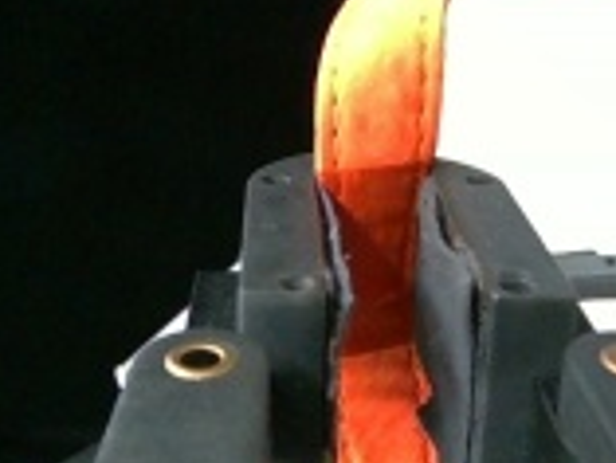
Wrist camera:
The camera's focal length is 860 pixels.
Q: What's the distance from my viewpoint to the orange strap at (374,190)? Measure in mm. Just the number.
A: 112
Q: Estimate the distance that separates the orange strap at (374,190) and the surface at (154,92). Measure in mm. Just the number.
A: 1119
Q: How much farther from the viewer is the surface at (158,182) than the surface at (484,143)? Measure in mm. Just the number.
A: 709
